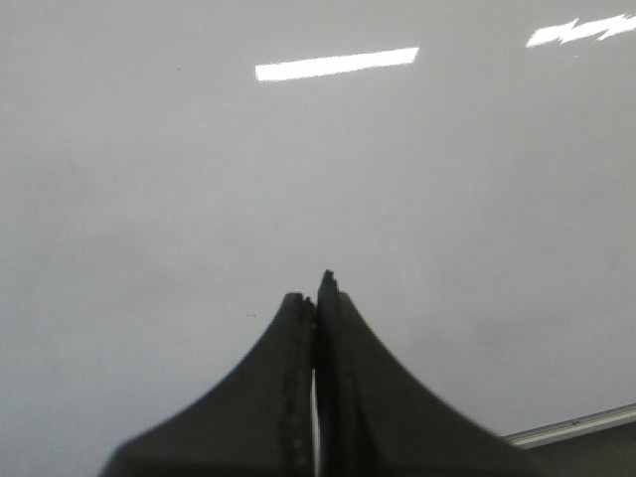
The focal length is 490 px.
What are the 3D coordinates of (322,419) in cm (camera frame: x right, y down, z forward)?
(0.1, 3.8, 9.1)

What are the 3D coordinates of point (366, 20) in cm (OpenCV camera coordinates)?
(3.3, -13.5, 33.7)

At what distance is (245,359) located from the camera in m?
0.09

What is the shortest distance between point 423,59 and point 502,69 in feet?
0.20

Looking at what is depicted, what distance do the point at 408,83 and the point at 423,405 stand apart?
0.31 m

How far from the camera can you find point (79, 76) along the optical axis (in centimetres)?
31.4

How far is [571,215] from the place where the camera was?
0.39m

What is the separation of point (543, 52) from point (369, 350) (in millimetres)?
345

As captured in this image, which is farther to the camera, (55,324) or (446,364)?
(446,364)

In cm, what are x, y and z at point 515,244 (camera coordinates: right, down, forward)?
(15.7, 2.3, 39.1)

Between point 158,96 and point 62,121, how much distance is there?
0.06 m

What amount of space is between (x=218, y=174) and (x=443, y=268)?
18.9 cm

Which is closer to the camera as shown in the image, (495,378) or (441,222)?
(441,222)

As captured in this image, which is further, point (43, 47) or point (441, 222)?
point (441, 222)

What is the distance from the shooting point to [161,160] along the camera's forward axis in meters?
0.33

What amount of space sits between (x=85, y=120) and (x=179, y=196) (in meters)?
0.08

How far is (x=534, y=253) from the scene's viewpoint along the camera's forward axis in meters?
0.40

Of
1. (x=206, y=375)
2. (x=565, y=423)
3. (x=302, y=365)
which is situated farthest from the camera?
(x=565, y=423)

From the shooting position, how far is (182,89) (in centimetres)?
32.6

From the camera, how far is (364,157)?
1.170 feet

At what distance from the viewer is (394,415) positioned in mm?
67

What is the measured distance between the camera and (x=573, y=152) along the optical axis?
0.38 m

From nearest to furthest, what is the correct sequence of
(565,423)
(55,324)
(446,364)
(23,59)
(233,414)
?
(233,414) < (23,59) < (55,324) < (446,364) < (565,423)
